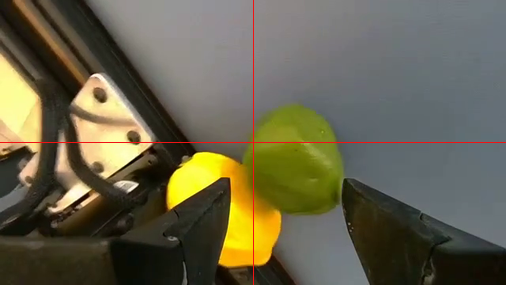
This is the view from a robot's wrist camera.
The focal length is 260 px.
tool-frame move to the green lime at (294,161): Right 0.6 centimeters / up 1.5 centimeters / back 0.2 centimeters
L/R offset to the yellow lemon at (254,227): Left 1.1 centimeters
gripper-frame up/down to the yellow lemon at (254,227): Down 2.5 centimeters
